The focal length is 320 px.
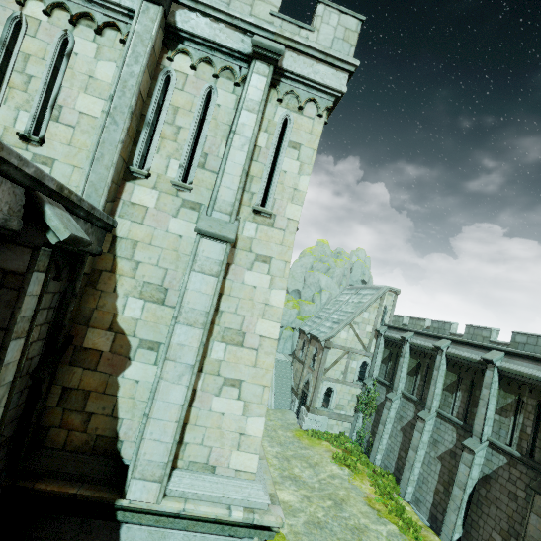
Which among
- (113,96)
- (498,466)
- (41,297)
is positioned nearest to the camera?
(41,297)

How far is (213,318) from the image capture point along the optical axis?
7132mm

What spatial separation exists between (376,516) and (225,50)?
67.1 ft

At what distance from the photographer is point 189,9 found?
7406mm

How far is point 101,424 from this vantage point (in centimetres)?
644

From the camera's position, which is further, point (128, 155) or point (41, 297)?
point (128, 155)

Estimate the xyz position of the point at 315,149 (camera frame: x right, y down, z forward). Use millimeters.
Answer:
(1112, -2996, 7979)

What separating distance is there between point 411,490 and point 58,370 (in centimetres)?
2070

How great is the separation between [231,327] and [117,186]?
4008 mm

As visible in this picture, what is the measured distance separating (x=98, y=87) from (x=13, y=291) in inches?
214

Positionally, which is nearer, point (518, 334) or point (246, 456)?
point (246, 456)

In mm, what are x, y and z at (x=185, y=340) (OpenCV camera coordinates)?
(-1752, 1456, 6496)

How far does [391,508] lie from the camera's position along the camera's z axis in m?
16.4

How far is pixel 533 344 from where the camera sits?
59.5ft

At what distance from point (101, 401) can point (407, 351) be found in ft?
70.8

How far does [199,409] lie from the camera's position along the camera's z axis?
22.4ft

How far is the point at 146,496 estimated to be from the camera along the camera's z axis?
5.98m

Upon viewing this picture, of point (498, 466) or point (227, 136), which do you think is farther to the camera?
point (498, 466)

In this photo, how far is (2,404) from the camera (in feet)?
13.9

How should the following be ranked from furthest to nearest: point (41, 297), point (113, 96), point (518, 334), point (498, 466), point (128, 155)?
1. point (518, 334)
2. point (498, 466)
3. point (128, 155)
4. point (113, 96)
5. point (41, 297)

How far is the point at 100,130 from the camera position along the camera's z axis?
21.5 feet

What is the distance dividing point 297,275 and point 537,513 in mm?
36071

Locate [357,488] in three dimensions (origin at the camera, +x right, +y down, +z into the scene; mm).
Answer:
(5077, 12705, 18027)
